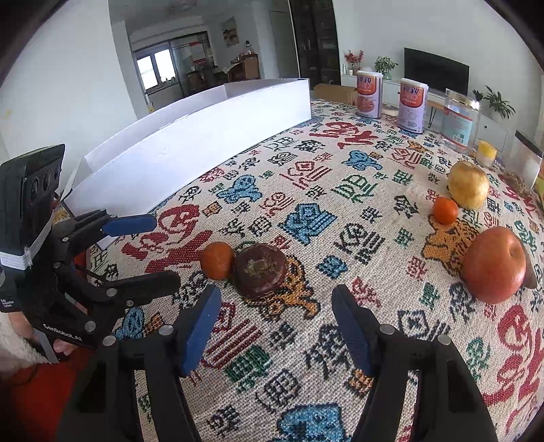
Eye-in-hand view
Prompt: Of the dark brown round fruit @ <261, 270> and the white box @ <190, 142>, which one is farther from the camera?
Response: The white box.

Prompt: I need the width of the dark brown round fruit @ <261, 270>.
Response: ~4.6 centimetres.

